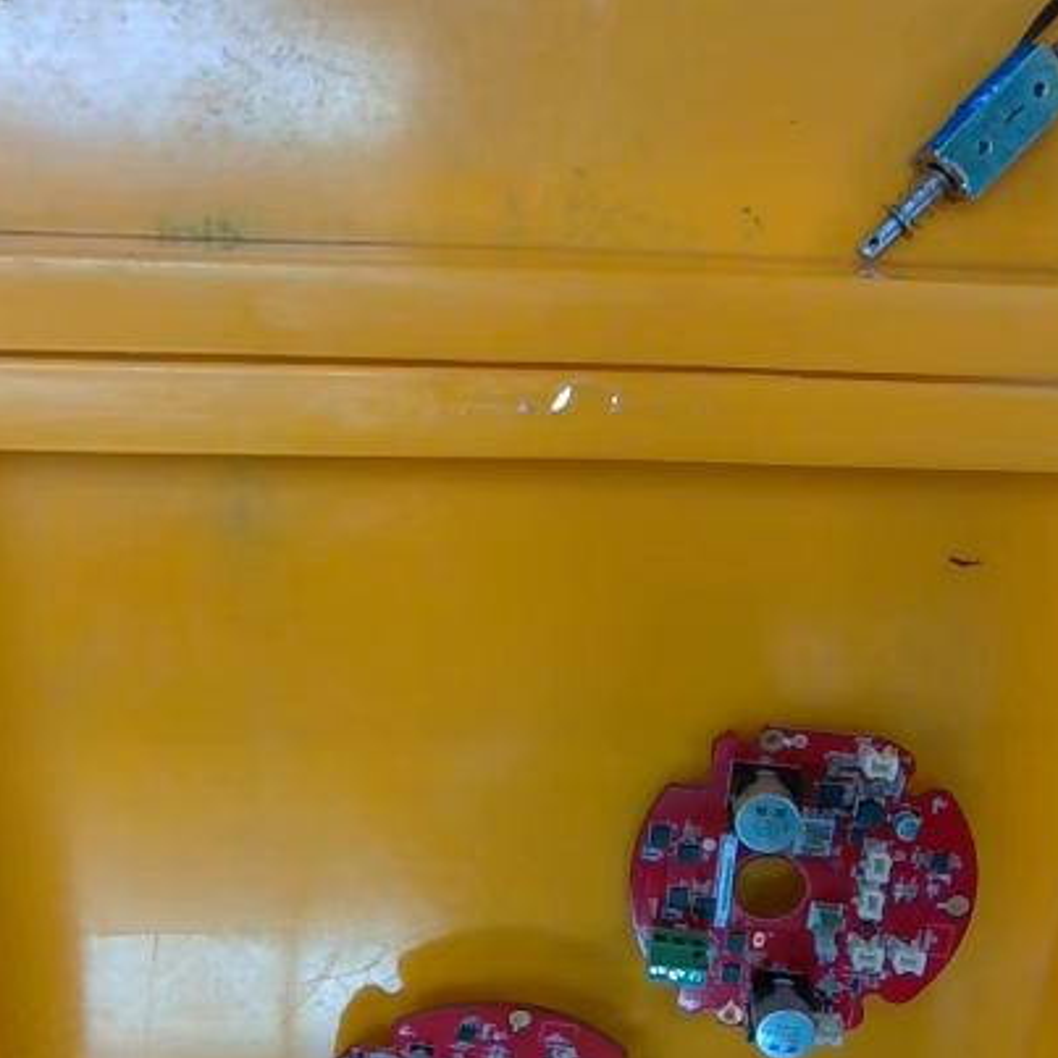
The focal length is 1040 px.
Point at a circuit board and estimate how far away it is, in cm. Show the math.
Pixel: (828, 872)
Endpoints: (677, 1001), (910, 780)
Size in pixels = sqrt((910 - 677)^2 + (1001 - 780)^2) = 321 px
Actual size: about 9.0 cm
Depth = focal length * actual size / size in pixels = 1040 * 9.0 / 321 = 29.2 cm
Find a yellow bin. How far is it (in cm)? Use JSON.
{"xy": [371, 389], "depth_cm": 17.1}
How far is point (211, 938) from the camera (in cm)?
28.0
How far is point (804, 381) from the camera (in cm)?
17.6
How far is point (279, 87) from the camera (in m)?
0.213
